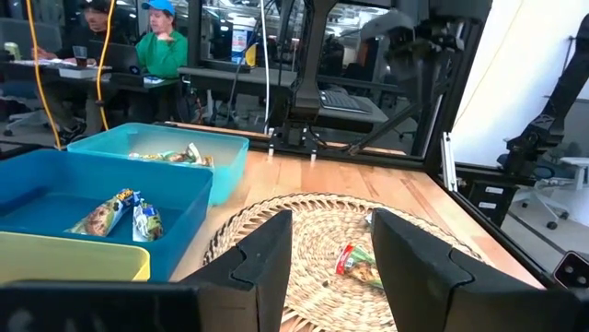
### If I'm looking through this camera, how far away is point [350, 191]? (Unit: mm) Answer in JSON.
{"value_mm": 604}

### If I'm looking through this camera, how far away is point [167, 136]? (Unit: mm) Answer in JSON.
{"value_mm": 630}

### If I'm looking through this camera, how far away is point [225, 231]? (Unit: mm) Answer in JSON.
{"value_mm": 408}

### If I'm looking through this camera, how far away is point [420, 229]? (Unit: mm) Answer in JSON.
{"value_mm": 84}

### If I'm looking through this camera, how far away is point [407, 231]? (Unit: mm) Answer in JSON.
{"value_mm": 82}

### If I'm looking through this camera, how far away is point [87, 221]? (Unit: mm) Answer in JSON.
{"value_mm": 348}

